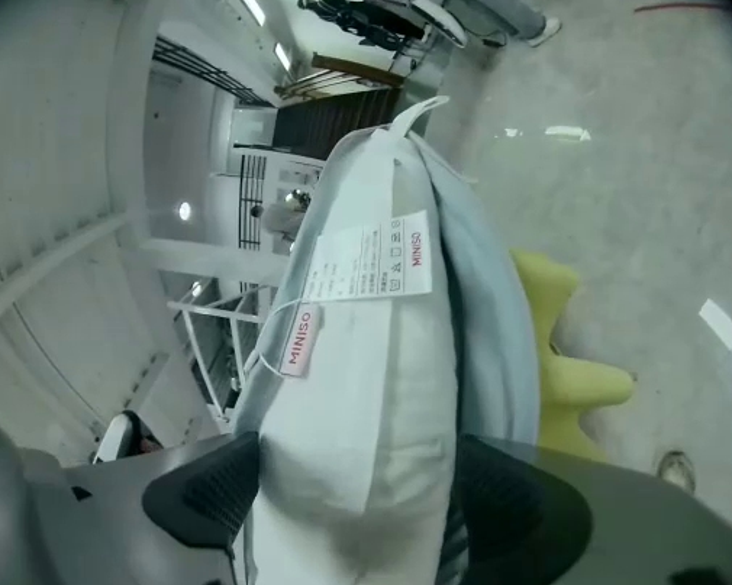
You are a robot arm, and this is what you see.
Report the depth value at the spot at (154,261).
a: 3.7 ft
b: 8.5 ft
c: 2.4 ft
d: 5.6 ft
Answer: d
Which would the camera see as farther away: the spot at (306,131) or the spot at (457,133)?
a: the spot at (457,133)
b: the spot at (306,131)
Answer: b
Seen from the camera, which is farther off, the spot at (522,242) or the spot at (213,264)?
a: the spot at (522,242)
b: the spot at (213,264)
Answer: b
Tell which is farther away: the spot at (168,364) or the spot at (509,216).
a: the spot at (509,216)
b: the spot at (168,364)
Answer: b
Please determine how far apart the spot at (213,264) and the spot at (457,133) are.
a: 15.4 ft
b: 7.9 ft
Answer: b
